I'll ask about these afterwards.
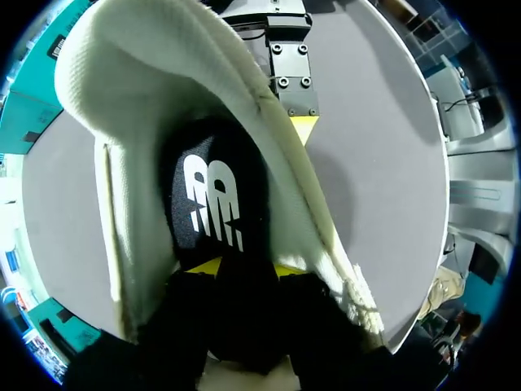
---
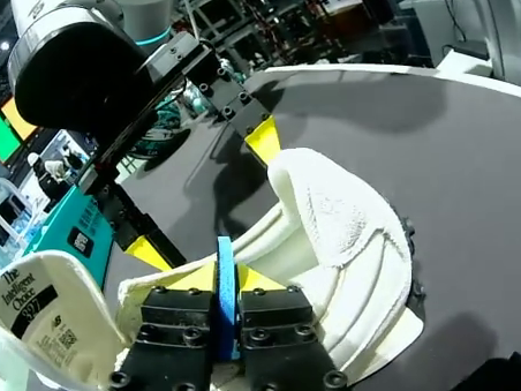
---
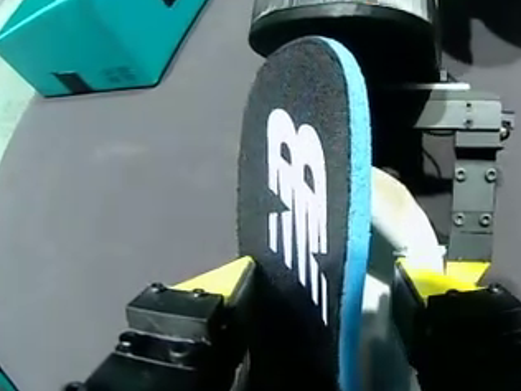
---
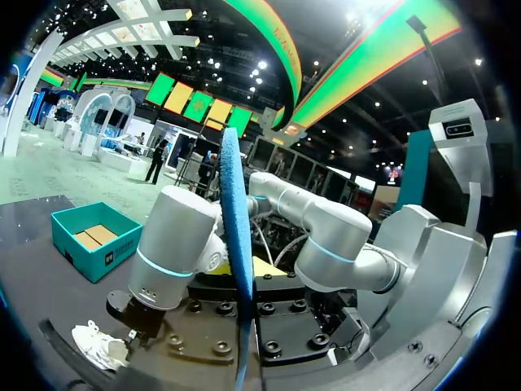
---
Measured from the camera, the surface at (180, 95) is 5826 mm away.
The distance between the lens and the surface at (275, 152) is 2286 mm.
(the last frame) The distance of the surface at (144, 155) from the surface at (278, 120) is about 5379 mm.
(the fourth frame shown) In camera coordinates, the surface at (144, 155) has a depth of 5165 mm.
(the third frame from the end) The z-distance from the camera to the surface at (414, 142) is 209 mm.
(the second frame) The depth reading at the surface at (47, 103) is 83 mm.
